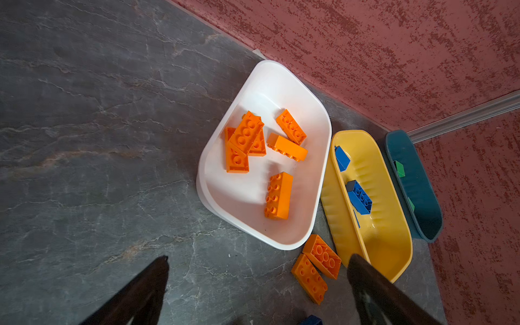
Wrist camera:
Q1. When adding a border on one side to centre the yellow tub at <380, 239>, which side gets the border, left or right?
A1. right

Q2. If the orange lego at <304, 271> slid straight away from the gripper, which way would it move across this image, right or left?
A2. right

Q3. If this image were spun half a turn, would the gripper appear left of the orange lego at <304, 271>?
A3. no

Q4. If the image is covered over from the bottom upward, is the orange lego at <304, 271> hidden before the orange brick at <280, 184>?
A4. yes

